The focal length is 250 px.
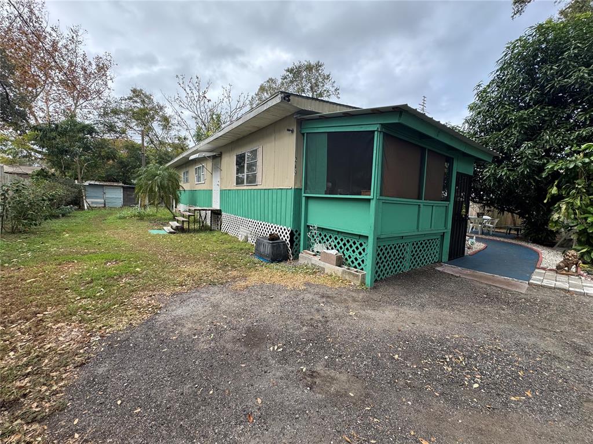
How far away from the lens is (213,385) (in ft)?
6.13

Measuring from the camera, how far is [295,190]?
529 cm

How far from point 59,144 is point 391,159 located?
1951 centimetres

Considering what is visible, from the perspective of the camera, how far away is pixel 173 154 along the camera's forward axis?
26328mm

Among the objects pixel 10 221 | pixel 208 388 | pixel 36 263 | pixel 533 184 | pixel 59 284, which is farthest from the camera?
pixel 533 184

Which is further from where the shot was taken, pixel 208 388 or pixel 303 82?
pixel 303 82

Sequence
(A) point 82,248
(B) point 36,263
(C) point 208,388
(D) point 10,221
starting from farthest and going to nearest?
1. (D) point 10,221
2. (A) point 82,248
3. (B) point 36,263
4. (C) point 208,388

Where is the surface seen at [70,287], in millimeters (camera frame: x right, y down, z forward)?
(-3127, 909, 3449)

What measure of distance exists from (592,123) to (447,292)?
8.02 metres

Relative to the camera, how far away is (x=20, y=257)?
4660 mm

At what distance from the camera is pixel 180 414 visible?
162 centimetres

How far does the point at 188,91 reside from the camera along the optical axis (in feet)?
71.6

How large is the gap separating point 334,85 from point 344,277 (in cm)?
2160

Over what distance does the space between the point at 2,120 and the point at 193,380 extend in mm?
21900

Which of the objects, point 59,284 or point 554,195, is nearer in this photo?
point 59,284

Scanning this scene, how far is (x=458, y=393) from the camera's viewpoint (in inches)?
74.6

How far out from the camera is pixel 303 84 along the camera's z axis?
70.2 feet

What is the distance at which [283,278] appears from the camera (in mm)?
4277

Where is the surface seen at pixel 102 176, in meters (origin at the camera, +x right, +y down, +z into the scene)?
(-16.64, -3.89, 21.36)

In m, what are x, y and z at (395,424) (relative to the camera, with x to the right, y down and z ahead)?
(0.63, 1.30, 1.60)

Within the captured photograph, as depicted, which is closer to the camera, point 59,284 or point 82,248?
point 59,284

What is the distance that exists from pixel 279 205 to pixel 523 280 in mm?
5009

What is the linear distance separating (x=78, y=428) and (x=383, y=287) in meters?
3.80
